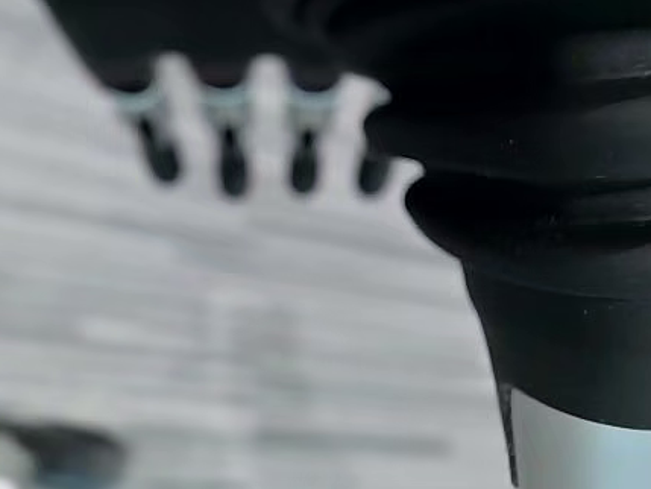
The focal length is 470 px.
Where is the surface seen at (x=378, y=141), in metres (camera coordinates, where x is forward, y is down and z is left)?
(0.122, -0.025, -0.013)

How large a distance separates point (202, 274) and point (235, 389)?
15.4 centimetres

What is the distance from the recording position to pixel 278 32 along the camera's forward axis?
0.143 meters

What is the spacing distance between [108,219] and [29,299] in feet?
0.440

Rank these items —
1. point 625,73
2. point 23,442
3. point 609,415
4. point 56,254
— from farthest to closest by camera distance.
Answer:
point 56,254, point 23,442, point 609,415, point 625,73

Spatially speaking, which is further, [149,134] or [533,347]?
[149,134]

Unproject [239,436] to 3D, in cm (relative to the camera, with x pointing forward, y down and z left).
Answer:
(54.6, 22.9, 10.3)

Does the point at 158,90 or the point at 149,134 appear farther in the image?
the point at 149,134

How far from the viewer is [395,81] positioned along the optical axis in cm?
11.9

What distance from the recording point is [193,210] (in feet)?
2.100

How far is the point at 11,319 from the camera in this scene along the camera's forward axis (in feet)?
1.654

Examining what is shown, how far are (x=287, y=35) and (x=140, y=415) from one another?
492 millimetres

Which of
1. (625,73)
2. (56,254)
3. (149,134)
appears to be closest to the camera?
(625,73)

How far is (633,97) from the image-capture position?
0.070 metres

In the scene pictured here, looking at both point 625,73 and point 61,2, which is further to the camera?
point 61,2

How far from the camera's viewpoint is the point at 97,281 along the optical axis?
0.555m

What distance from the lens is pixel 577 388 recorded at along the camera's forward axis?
10.0 cm

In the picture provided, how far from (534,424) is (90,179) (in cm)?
62.0

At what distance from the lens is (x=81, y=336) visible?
524 mm

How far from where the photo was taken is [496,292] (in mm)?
104

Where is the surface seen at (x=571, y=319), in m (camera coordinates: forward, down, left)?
(0.095, 0.015, -0.047)

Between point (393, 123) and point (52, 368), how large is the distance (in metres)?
0.523

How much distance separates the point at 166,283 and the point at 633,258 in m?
0.567
